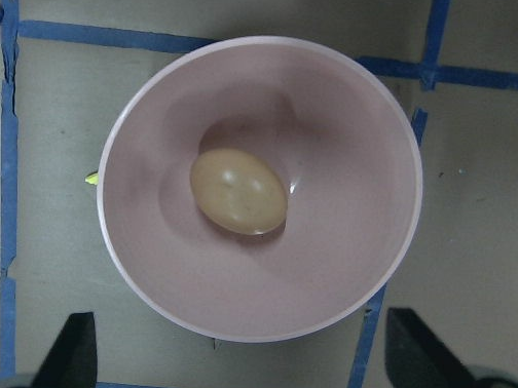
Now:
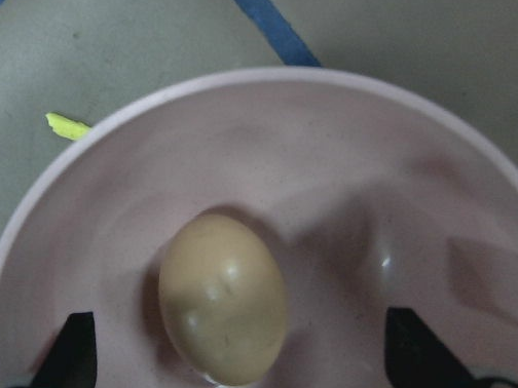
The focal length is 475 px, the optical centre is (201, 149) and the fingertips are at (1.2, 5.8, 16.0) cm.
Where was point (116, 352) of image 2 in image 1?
[217, 258]
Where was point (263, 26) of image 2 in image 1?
[141, 45]
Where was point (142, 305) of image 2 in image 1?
[210, 226]
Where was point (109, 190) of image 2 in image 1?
[138, 190]
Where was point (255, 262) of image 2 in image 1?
[235, 161]
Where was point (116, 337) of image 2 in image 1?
[210, 251]
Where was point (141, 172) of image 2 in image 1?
[146, 167]
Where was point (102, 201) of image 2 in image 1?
[140, 197]
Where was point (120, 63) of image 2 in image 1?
[94, 125]
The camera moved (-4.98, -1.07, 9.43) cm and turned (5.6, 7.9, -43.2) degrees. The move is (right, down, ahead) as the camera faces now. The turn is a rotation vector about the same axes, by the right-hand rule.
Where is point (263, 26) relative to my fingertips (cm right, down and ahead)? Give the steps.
Same point in image 1: (141, 45)
Lens distortion: small
With the camera's turn undone = (141, 45) rotated by (-5.6, -7.9, 43.2) degrees = (152, 51)
Shift in x = 152 - 263 = -111 px
Pixels from centre = 152 - 201 = -49 px
Depth = (focal length * move right - pixels from centre * move ahead) / shift = (475 * (-4.98) - (-49) * 9.43) / (-111) = (-2365.5 - (-462.07)) / (-111) = -1903.43 / (-111) = 17.1 cm
Right of the camera = (x - centre x) * depth / focal length = (263 - 201) * 17.1 / 475 = 2.2 cm
Down from the camera = (y - centre y) * depth / focal length = (26 - 149) * 17.1 / 475 = -4.4 cm
From the fingertips = (right, down, depth) - fingertips = (2.2, -4.4, 17.1) - (1.2, 5.8, 16.0) = (1.0, -10.2, 1.1) cm
Is that point where the fingertips would close? no
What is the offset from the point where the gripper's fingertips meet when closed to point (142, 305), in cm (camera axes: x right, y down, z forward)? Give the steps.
Same point in image 1: (210, 226)
Lens distortion: small
With the camera's turn undone = (210, 226) rotated by (-5.6, -7.9, 43.2) degrees = (75, 232)
Shift in y = 232 - 305 = -73 px
Pixels from centre = 232 - 149 = 83 px
Depth = (focal length * move down - pixels from centre * move ahead) / shift = (475 * (-1.07) - 83 * 9.43) / (-73) = (-508.25 - 782.69) / (-73) = -1290.94 / (-73) = 17.7 cm
Right of the camera = (x - centre x) * depth / focal length = (142 - 201) * 17.7 / 475 = -2.2 cm
Down from the camera = (y - centre y) * depth / focal length = (305 - 149) * 17.7 / 475 = 5.8 cm
From the fingertips = (right, down, depth) - fingertips = (-2.2, 5.8, 17.7) - (1.2, 5.8, 16.0) = (-3.4, 0.0, 1.7) cm
Is that point where the fingertips would close? no
